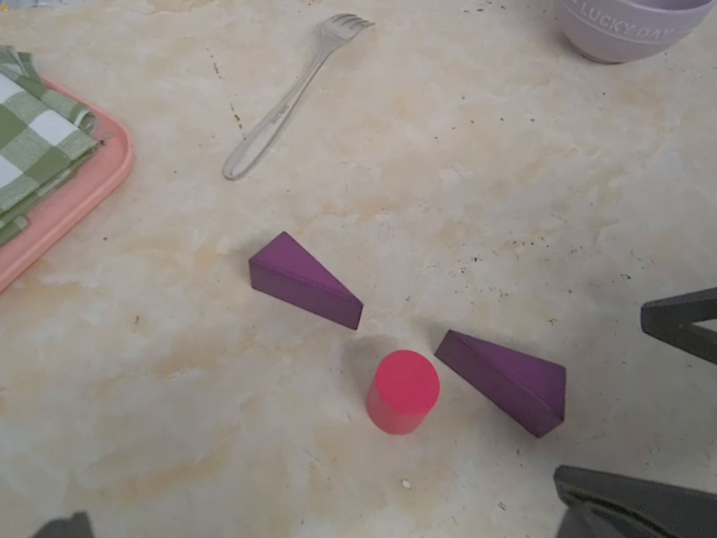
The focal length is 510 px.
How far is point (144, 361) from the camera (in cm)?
26.3
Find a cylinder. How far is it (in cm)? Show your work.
Location: (401, 392)
Opposite edges: (378, 427), (425, 357)
Size in pixels = √((425 − 378)² + (427 − 357)²) = 84 px
True size ≈ 3.8 cm
Distance = focal length × true size / size in pixels = 510 × 3.8 / 84 = 23.1 cm
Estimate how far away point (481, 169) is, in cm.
34.7
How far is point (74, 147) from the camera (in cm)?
31.3
